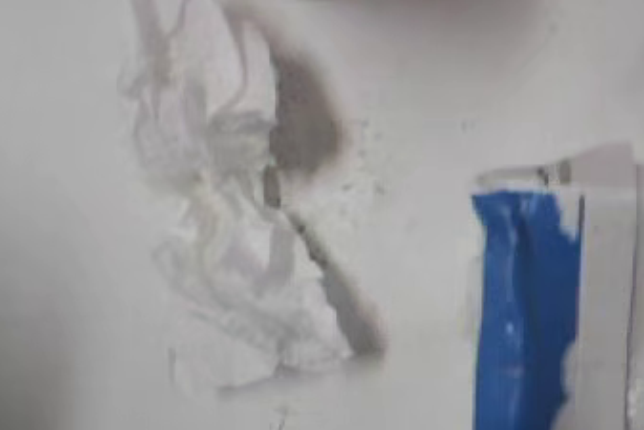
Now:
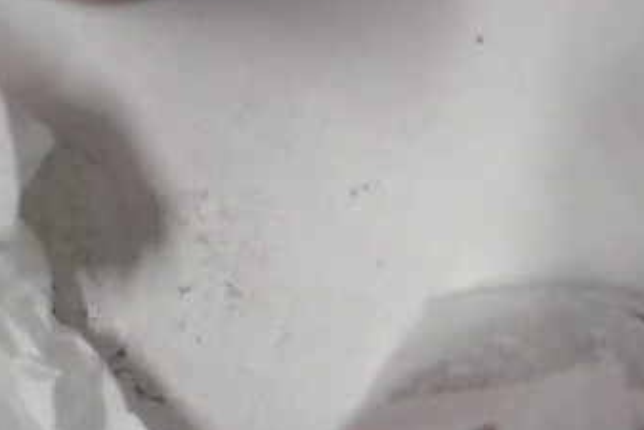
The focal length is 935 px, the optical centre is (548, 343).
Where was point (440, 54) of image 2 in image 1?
[526, 36]
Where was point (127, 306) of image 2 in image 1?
[307, 198]
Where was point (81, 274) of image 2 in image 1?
[280, 173]
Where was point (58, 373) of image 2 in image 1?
[272, 226]
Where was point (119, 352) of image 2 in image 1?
[300, 228]
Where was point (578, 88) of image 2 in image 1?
[615, 62]
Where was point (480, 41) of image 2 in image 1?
[554, 28]
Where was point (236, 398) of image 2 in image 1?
[374, 263]
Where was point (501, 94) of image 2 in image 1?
[564, 64]
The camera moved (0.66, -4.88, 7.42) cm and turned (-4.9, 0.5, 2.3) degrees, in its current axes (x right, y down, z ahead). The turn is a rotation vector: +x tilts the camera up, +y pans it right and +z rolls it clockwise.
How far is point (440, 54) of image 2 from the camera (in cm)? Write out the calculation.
Match in image 1: (526, 36)
Lens distortion: small
With the camera's turn undone = (526, 36) rotated by (4.9, -0.5, -2.3) degrees = (503, -54)
Shift in y = -54 - 54 = -108 px
Pixels from centre = -54 - 343 = -397 px
Depth = (focal length · move down - pixels from centre · move ahead) / shift = (935 · (-4.88) - (-397) · 7.42) / (-108) = (-4562.8 - (-2945.74)) / (-108) = -1617.06 / (-108) = 15.0 cm
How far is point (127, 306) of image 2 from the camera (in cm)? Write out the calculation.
Match in image 1: (307, 198)
Lens distortion: small
With the camera's turn undone = (307, 198) rotated by (4.9, -0.5, -2.3) degrees = (287, 125)
Shift in y = 125 - 306 = -181 px
Pixels from centre = 125 - 343 = -218 px
Depth = (focal length · move down - pixels from centre · move ahead) / shift = (935 · (-4.88) - (-218) · 7.42) / (-181) = (-4562.8 - (-1617.56)) / (-181) = -2945.24 / (-181) = 16.3 cm
